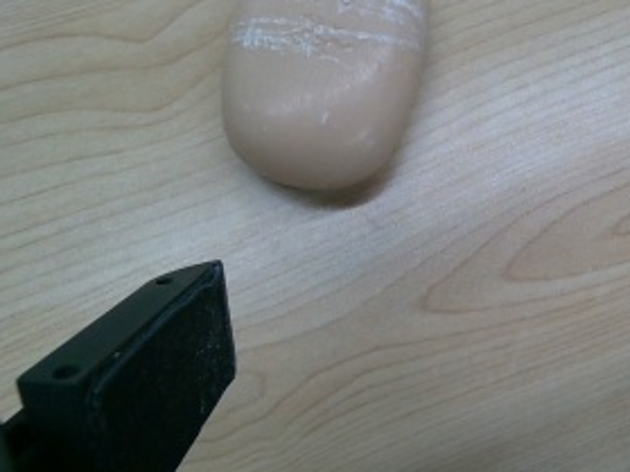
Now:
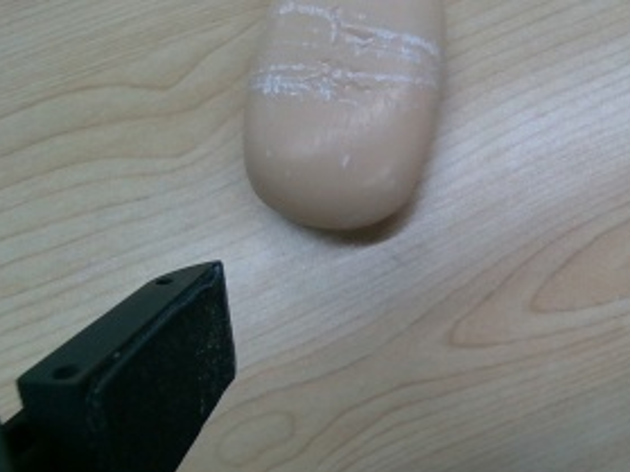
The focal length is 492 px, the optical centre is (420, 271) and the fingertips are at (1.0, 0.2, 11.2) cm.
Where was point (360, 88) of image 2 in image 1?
[342, 46]
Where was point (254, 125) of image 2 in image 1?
[232, 78]
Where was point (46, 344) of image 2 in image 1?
[9, 297]
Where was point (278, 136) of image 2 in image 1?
[257, 90]
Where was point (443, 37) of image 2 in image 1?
[428, 3]
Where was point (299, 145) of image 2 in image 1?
[278, 101]
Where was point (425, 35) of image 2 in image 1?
out of view
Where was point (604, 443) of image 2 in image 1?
[572, 410]
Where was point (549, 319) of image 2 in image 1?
[523, 288]
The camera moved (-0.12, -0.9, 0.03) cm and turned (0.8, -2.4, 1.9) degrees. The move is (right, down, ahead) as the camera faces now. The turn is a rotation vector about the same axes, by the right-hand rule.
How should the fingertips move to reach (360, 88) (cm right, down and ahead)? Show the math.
In image 1: (342, 46)
Lens distortion: small
Corrected for the turn = (342, 46) rotated by (-0.8, 2.4, -1.9) degrees = (356, 58)
Shift in y = 58 - 88 = -30 px
Pixels from centre = 58 - 271 = -213 px
Depth = (focal length * move down - pixels from centre * move ahead) / shift = (492 * (-0.9) - (-213) * 0.03) / (-30) = (-442.8 - (-6.39)) / (-30) = -436.41 / (-30) = 14.5 cm
Right of the camera = (x - centre x) * depth / focal length = (360 - 420) * 14.5 / 492 = -1.8 cm
Down from the camera = (y - centre y) * depth / focal length = (88 - 271) * 14.5 / 492 = -5.4 cm
From the fingertips = (right, down, depth) - fingertips = (-1.8, -5.4, 14.5) - (1.0, 0.2, 11.2) = (-2.8, -5.6, 3.3) cm
Would the fingertips close on that exact spot? no
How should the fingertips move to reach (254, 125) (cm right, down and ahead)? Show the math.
In image 1: (232, 78)
Lens distortion: small
Corrected for the turn = (232, 78) rotated by (-0.8, 2.4, -1.9) degrees = (250, 95)
Shift in y = 95 - 125 = -30 px
Pixels from centre = 95 - 271 = -176 px
Depth = (focal length * move down - pixels from centre * move ahead) / shift = (492 * (-0.9) - (-176) * 0.03) / (-30) = (-442.8 - (-5.28)) / (-30) = -437.52 / (-30) = 14.6 cm
Right of the camera = (x - centre x) * depth / focal length = (254 - 420) * 14.6 / 492 = -4.9 cm
Down from the camera = (y - centre y) * depth / focal length = (125 - 271) * 14.6 / 492 = -4.3 cm
From the fingertips = (right, down, depth) - fingertips = (-4.9, -4.3, 14.6) - (1.0, 0.2, 11.2) = (-5.9, -4.5, 3.4) cm
Would the fingertips close on that exact spot? no
